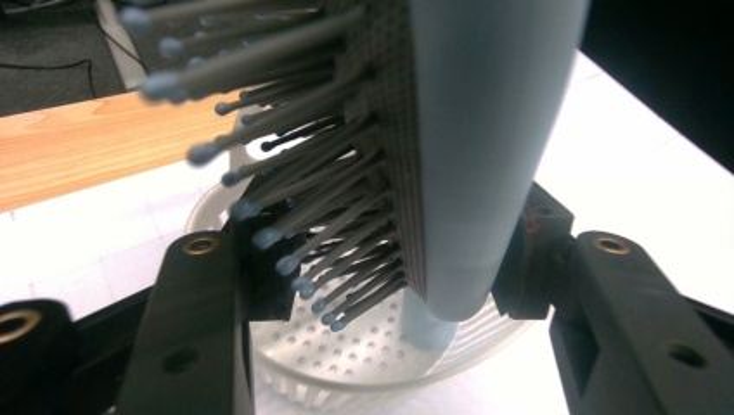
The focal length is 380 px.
the spot at pixel (104, 113) distance from lens (m) = 0.278
estimated depth of the spot at pixel (19, 168) (m) = 0.240
line length the spot at pixel (298, 310) to the spot at pixel (19, 168) (m) = 0.207
distance from camera to the spot at pixel (148, 222) (m) = 0.217
the spot at pixel (490, 369) distance from the spot at pixel (82, 45) (m) = 1.560
depth order the spot at pixel (490, 369) vs the spot at pixel (82, 45) - farther = spot at pixel (82, 45)
depth of the spot at pixel (298, 310) (m) = 0.201
depth to the spot at pixel (527, 312) (m) = 0.087
